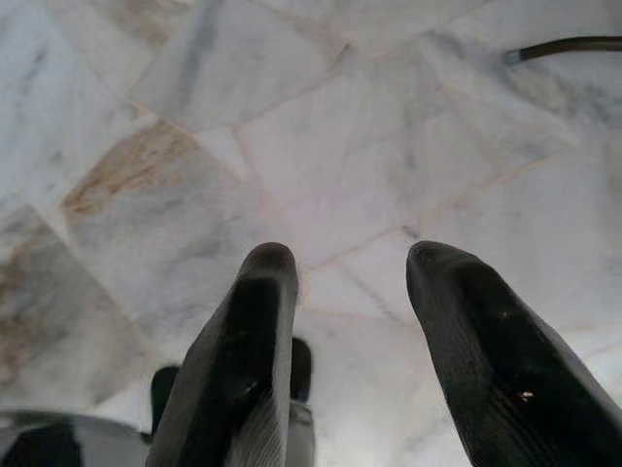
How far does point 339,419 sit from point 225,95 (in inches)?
24.99

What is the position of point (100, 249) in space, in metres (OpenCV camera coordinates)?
(-0.397, 0.034, 0.739)

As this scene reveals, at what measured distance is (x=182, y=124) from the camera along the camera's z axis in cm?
78.1

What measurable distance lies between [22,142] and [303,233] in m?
0.647

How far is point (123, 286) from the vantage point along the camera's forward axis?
71.7 cm

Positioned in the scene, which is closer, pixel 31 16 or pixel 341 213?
pixel 341 213

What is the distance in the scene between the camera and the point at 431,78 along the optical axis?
2.441ft

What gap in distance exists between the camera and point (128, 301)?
2.329 ft

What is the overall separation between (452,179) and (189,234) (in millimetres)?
484

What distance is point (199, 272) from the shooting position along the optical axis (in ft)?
2.315

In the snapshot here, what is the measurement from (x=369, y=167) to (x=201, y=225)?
325 millimetres

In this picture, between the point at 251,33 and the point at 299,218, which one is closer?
the point at 299,218

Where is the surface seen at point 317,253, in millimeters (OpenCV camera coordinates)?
(11, 39, 693)

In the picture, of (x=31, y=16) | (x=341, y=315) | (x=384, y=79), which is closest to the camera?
(x=341, y=315)

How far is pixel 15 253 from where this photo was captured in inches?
30.04

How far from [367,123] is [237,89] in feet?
0.894

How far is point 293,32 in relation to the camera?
813 millimetres

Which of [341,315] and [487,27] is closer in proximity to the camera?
[341,315]

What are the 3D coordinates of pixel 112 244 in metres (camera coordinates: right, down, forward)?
(-0.374, 0.025, 0.738)

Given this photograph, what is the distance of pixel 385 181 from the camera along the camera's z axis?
2.308 ft

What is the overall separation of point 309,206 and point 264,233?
9.4 cm

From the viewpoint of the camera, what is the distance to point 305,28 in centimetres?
81.3

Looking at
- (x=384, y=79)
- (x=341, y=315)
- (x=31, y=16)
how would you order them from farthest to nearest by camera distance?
(x=31, y=16) → (x=384, y=79) → (x=341, y=315)
